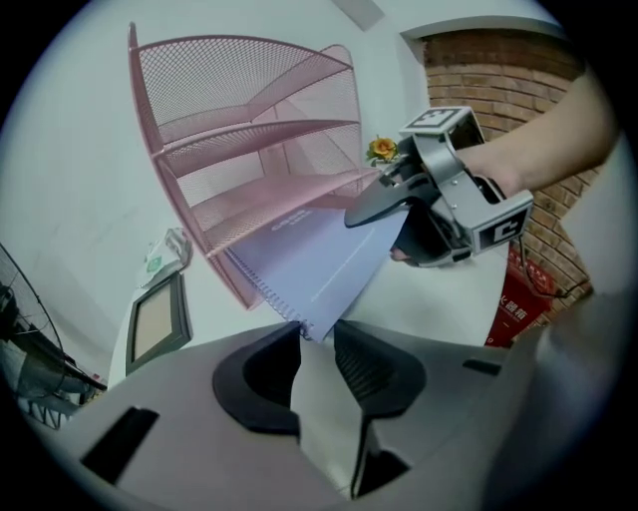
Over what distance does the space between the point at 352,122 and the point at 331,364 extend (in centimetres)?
26.4

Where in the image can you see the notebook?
(320, 263)

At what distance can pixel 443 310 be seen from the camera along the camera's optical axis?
0.379 ft

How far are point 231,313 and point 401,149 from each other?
0.844 feet

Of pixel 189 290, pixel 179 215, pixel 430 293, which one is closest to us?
pixel 179 215

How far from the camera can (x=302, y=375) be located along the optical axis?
0.097m

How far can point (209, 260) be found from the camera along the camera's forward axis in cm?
10.0

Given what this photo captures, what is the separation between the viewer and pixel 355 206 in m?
0.174

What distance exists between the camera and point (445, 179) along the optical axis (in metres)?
0.095

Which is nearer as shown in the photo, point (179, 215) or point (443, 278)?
point (179, 215)

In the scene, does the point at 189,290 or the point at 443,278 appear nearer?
the point at 443,278

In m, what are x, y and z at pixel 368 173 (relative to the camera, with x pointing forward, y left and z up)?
(0.230, -0.085, 0.134)

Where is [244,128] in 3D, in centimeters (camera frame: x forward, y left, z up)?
(8.5, 5.4, 9.1)

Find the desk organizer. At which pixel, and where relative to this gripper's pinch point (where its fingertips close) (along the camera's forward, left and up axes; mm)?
[254, 127], offset (-21, 56, 148)

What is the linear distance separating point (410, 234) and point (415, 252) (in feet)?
0.068

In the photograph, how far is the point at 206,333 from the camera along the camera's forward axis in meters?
0.130

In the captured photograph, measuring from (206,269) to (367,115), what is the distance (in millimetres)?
801

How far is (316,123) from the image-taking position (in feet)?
0.438

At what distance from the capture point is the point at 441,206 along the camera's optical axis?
10.2cm
